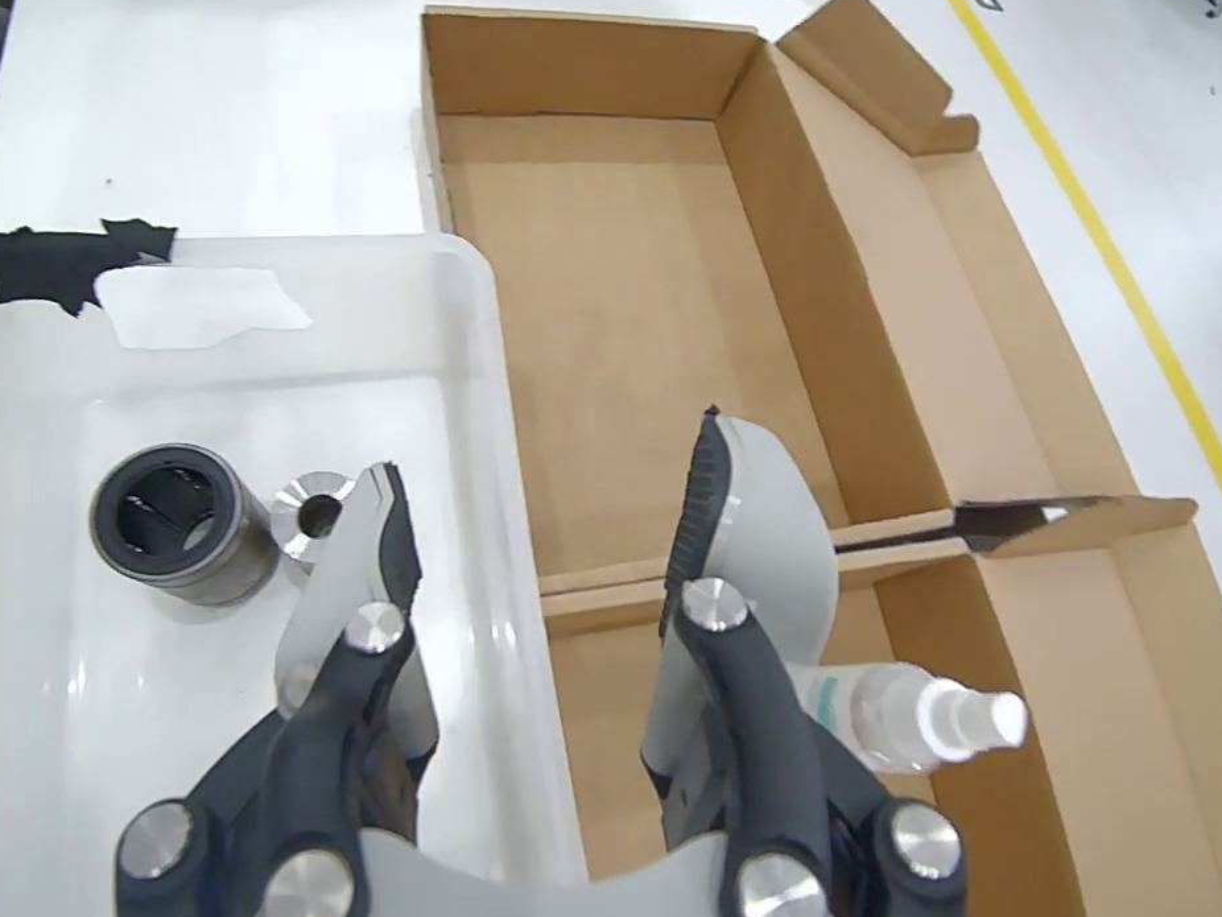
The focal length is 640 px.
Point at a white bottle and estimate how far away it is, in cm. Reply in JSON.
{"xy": [903, 717], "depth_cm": 21.0}
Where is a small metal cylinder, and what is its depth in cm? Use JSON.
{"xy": [176, 519], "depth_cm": 26.8}
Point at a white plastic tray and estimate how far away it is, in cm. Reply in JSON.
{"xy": [46, 693], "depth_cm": 25.4}
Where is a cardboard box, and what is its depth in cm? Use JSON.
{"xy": [773, 232], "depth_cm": 39.9}
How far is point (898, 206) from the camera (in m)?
0.425
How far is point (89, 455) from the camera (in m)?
0.290
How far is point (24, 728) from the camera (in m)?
0.248
